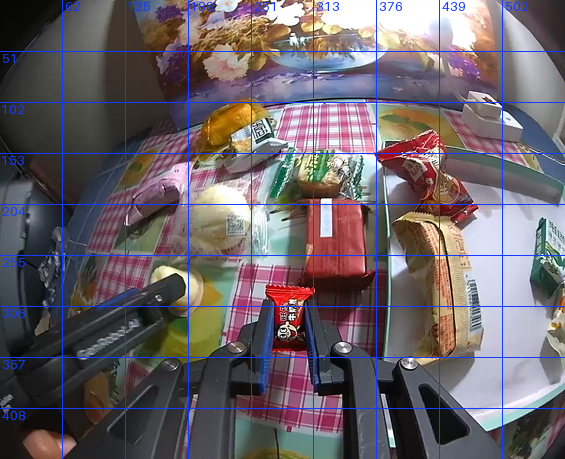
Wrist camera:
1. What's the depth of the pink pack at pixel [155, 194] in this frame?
224mm
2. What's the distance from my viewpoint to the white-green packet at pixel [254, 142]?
213mm
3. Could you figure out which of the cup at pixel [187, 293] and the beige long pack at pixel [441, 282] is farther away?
the cup
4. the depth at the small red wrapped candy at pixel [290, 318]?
113mm
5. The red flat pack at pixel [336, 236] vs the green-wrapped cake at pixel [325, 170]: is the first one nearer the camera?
yes
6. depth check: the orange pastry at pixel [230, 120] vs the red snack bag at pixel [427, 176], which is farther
the orange pastry
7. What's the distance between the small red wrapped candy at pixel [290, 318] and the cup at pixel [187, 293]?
105mm
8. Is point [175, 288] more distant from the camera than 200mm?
no
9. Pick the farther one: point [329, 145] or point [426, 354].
point [329, 145]
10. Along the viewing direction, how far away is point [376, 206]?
174mm
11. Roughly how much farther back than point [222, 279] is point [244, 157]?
30mm
